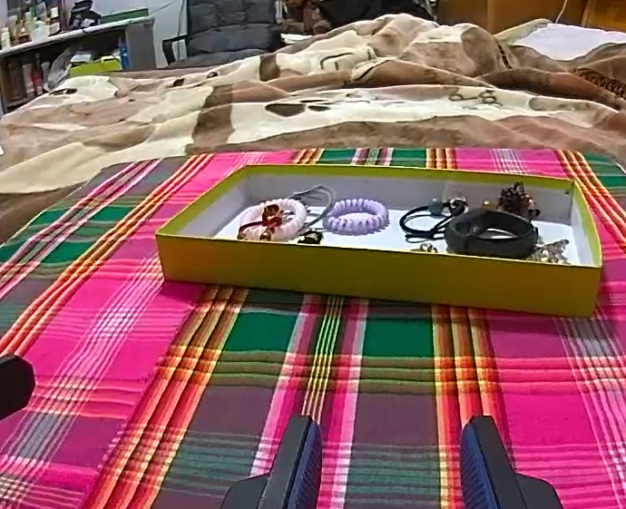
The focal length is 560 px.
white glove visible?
nope
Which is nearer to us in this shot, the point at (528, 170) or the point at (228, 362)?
the point at (228, 362)
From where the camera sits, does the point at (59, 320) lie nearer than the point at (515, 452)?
nope
